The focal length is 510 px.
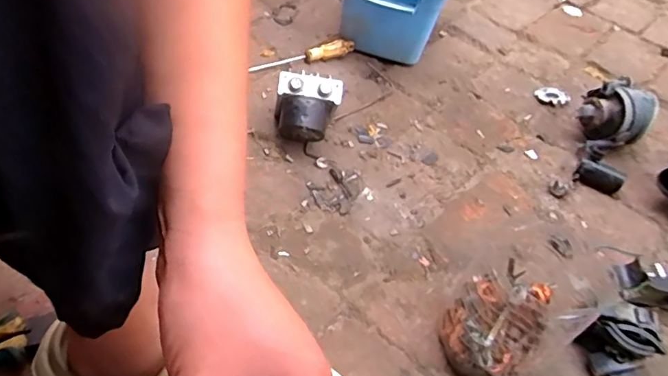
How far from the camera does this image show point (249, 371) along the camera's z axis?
20.7 cm

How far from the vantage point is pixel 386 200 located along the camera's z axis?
69.1 cm

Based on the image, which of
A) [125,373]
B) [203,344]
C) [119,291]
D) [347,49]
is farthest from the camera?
[347,49]

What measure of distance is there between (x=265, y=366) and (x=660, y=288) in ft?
1.854

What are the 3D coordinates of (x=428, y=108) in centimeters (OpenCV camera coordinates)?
(15.1, -13.0, 84.6)

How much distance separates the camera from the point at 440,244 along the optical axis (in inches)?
25.68

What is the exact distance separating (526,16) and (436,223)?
2.211 feet

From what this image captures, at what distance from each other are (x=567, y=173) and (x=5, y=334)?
738 mm

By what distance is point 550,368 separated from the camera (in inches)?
21.90

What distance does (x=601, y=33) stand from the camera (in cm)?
112.4

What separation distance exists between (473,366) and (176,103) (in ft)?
1.343

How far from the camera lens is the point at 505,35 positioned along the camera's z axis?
106.5 cm

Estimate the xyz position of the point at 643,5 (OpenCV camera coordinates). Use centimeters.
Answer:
(72.3, -43.4, 126.5)

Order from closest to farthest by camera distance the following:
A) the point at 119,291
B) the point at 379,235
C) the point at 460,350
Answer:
the point at 119,291
the point at 460,350
the point at 379,235

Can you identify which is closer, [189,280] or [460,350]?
[189,280]

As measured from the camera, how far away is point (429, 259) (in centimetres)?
63.9

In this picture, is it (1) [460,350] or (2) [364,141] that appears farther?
(2) [364,141]

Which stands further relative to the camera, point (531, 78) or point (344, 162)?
point (531, 78)

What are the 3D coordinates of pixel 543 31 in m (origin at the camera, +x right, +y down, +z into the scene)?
(0.434, -0.331, 1.104)

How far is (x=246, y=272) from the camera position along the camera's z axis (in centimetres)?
21.9

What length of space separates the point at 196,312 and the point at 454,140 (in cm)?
65.7

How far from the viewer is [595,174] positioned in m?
0.757

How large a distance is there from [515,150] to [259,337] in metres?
0.676
